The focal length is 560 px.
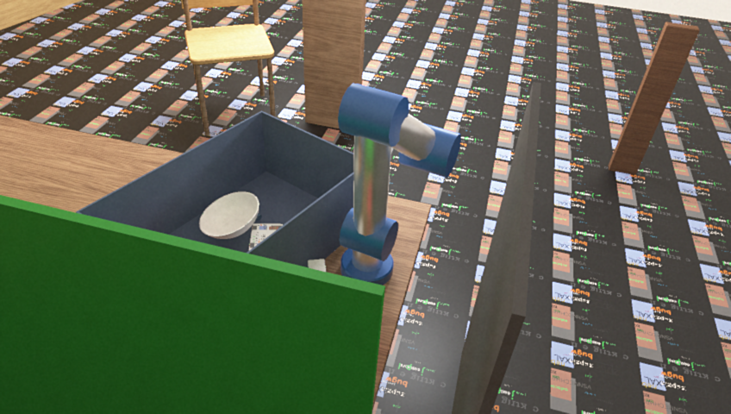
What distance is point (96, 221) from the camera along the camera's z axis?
3.066ft

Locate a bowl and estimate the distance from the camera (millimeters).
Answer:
(229, 216), 1563 millimeters

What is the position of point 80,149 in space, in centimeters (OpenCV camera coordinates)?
(-93.9, -18.9, 184.0)

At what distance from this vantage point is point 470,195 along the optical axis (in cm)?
286.4

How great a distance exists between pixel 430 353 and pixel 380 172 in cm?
110.7

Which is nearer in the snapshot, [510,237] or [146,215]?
[510,237]

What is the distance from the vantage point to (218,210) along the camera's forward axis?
1.56 m

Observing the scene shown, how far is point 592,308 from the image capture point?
2318 millimetres

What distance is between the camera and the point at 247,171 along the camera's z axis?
1715mm

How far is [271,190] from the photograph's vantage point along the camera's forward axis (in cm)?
171.9

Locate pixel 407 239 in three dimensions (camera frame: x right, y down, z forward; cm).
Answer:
(11.8, 9.2, 158.2)

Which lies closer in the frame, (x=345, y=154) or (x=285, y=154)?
(x=345, y=154)

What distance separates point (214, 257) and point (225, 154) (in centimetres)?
76.5

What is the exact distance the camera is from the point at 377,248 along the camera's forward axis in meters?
1.34

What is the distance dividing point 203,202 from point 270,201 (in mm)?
195

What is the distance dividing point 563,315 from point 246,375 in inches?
62.48

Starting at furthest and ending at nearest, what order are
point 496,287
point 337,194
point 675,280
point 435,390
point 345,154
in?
point 675,280, point 435,390, point 345,154, point 337,194, point 496,287

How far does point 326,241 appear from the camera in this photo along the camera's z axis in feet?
4.83
